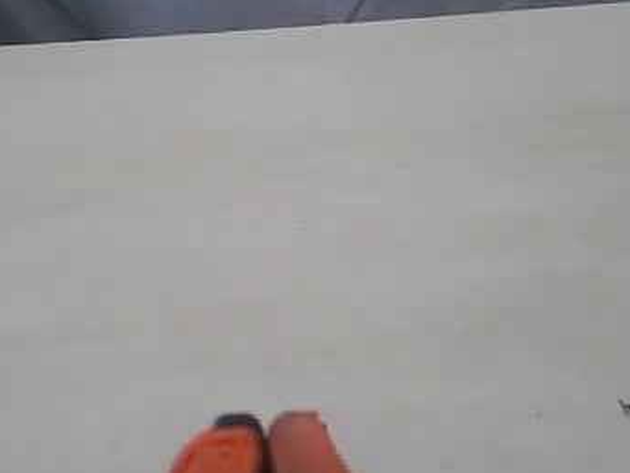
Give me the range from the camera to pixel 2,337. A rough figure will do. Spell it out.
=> thirty-nine centimetres
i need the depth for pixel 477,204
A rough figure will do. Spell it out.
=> forty-eight centimetres
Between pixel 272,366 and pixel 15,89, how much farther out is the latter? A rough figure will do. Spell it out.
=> twenty-three centimetres
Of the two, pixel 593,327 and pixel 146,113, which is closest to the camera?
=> pixel 593,327
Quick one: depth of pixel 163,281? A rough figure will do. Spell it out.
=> forty-three centimetres
